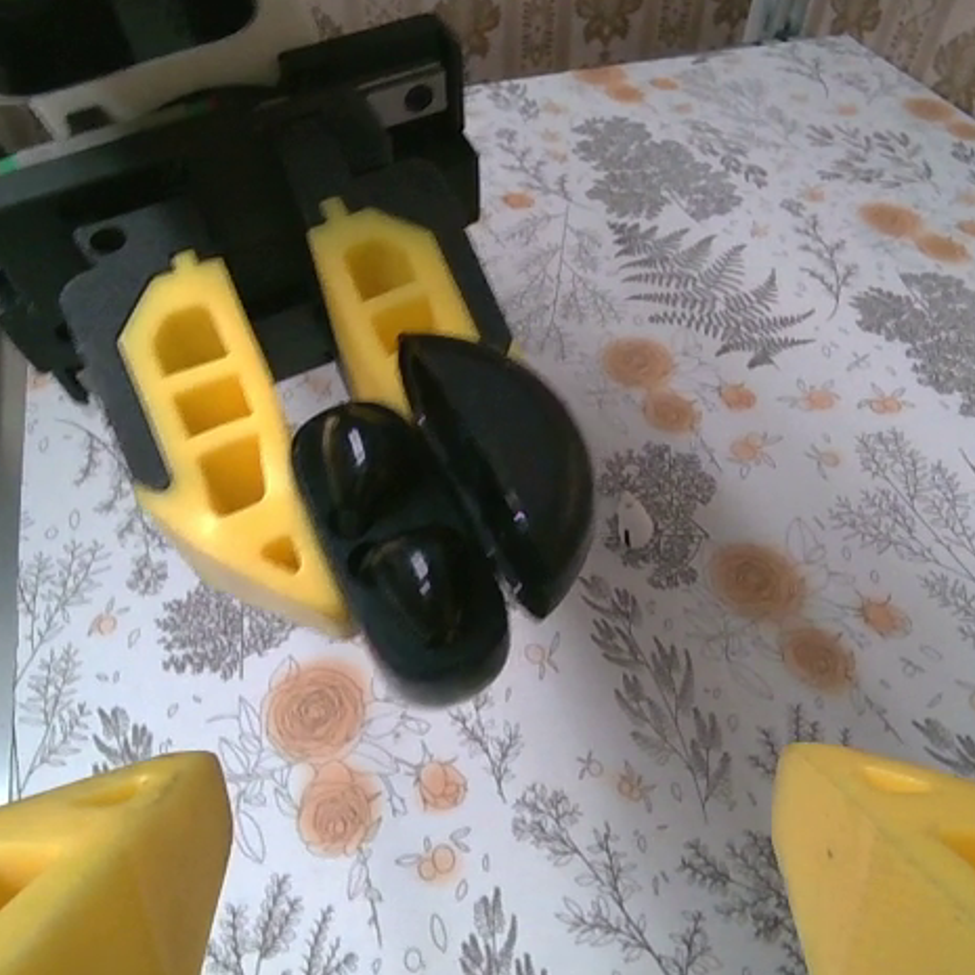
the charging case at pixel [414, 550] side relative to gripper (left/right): left
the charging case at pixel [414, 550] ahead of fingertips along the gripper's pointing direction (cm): 2.5
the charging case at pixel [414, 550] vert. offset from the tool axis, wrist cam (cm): 1.7 up
